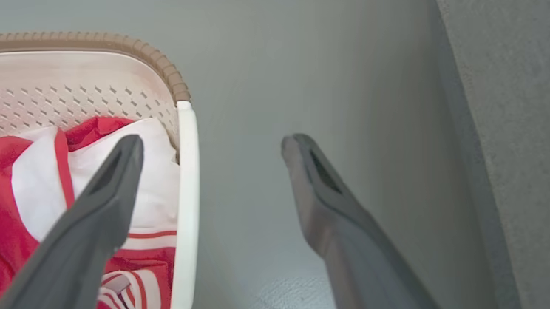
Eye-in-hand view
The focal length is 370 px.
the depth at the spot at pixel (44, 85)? Maybe 9.4in.
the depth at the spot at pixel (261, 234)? Maybe 12.2in.
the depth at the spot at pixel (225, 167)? Maybe 13.0in.
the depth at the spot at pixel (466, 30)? Maybe 9.7in.
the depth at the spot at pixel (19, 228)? Maybe 9.1in.
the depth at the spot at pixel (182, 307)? Maybe 6.0in.
